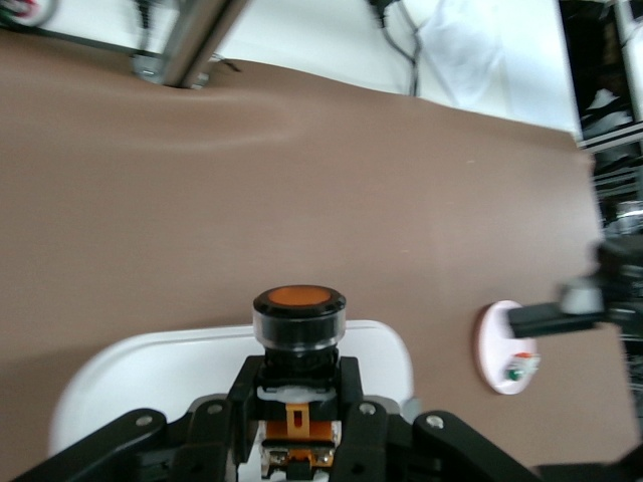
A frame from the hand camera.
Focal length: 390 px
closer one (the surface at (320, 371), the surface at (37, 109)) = surface at (320, 371)
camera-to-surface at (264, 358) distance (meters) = 0.143
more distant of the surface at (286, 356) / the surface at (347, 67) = surface at (347, 67)
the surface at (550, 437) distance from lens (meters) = 0.843
